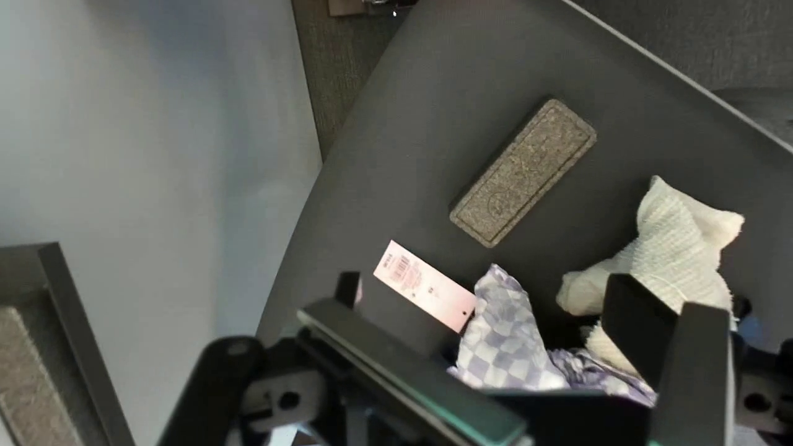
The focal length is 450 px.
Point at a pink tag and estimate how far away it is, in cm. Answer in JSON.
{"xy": [427, 287], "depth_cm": 44.4}
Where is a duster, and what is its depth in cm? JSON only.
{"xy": [523, 173], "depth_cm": 38.5}
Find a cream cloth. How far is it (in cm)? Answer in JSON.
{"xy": [675, 248], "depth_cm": 34.2}
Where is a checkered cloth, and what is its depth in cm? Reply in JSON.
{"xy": [505, 341], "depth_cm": 37.8}
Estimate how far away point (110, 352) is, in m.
0.447
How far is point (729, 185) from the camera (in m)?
0.374
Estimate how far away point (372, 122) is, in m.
0.406
